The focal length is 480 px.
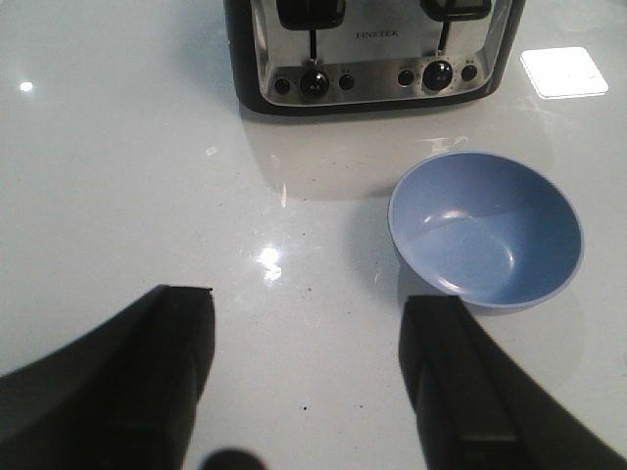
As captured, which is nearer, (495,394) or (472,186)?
(495,394)

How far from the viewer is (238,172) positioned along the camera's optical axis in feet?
1.474

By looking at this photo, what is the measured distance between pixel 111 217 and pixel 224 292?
130mm

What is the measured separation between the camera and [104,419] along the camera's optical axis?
2.96 inches

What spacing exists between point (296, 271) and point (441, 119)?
0.728ft

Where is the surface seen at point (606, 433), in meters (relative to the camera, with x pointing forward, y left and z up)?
(0.313, -0.190, -0.143)

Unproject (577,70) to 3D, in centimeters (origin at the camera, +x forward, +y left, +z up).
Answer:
(52.1, -28.3, 15.4)

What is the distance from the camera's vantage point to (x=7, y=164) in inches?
18.20

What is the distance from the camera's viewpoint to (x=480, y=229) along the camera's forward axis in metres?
0.398

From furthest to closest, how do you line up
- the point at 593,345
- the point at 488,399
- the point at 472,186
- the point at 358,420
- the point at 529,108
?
the point at 529,108 > the point at 472,186 > the point at 593,345 > the point at 358,420 > the point at 488,399

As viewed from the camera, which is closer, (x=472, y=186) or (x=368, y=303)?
(x=368, y=303)

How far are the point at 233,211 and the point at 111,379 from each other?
347 millimetres

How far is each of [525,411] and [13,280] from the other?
41.7 centimetres

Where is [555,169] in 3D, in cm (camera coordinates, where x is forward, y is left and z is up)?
(44.2, -22.1, 4.0)

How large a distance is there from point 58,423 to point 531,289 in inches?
13.06

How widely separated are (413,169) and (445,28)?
5.33 inches

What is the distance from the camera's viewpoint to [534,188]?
1.220ft

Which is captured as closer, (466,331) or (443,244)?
(466,331)

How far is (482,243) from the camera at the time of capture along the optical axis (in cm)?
39.2

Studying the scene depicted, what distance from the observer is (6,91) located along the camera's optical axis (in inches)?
20.63

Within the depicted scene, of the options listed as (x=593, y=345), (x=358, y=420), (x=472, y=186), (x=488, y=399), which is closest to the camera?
(x=488, y=399)

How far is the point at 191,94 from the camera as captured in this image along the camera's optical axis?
0.515 meters

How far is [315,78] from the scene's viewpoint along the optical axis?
44.2 cm
